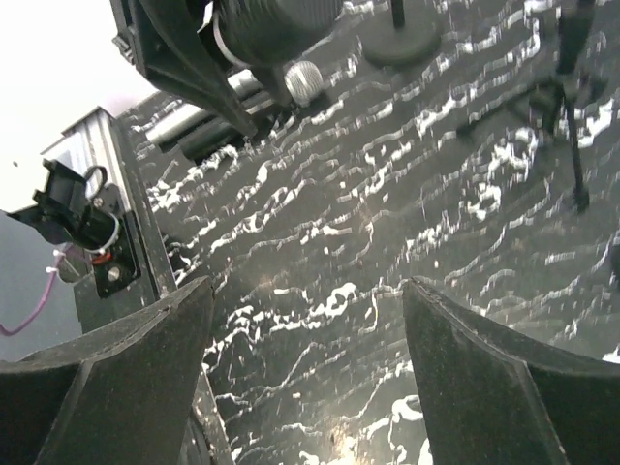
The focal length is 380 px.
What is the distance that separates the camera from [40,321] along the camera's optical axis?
56.7cm

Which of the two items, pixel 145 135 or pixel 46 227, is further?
pixel 145 135

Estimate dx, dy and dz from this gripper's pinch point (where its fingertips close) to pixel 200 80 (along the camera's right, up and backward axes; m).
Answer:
(-0.068, 0.117, -0.088)

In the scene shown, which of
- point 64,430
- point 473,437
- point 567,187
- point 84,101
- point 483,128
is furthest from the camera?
point 84,101

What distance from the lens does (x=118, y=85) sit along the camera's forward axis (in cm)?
72.5

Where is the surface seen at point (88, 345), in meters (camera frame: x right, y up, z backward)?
(-0.048, -0.024, -0.081)

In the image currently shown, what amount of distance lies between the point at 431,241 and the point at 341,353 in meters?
0.155

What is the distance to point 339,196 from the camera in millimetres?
479

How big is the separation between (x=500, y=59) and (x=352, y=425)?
0.472 metres

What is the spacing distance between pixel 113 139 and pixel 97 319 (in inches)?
13.62

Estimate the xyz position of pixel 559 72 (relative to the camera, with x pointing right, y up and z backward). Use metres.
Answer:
(0.219, 0.145, -0.331)

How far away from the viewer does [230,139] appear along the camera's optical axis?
1.895 feet

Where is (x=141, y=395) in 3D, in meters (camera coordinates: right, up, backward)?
(-0.039, -0.037, -0.087)

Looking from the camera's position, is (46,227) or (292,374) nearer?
(292,374)

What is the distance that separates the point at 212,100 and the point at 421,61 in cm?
38.2

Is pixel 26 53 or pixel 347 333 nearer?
pixel 347 333

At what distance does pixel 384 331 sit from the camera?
394 mm

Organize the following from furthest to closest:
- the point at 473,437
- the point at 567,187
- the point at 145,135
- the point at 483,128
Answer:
the point at 145,135 > the point at 483,128 > the point at 567,187 > the point at 473,437

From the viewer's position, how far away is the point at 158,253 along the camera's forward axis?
54.4 centimetres

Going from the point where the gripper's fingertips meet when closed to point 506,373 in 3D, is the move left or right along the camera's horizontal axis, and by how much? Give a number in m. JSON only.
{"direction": "right", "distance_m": 0.038}

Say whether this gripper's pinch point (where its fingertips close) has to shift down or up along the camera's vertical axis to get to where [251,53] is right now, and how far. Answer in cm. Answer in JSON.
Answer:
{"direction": "up", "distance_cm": 11.5}

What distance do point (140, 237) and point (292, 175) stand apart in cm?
25.0

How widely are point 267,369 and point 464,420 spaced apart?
356 mm

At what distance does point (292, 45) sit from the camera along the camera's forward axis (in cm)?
19.0

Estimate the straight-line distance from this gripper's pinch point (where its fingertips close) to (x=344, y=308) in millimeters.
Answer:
278

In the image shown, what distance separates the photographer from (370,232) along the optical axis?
44.5 cm

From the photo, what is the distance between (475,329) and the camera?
0.303ft
